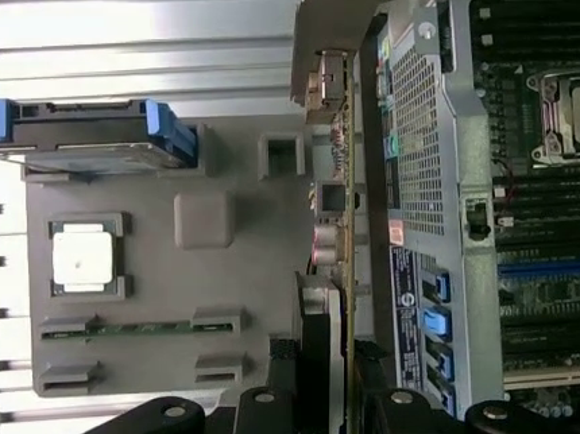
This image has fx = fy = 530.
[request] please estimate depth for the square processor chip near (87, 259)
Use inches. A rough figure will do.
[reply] 15 inches.
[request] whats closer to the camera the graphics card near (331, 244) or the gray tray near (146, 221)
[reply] The graphics card.
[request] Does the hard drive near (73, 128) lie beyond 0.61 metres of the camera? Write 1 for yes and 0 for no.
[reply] 0
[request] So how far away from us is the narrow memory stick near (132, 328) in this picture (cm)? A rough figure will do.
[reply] 40 centimetres.
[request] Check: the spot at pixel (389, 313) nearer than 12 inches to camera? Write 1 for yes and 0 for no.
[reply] 0
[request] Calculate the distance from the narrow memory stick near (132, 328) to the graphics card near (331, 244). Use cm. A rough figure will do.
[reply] 28 centimetres.
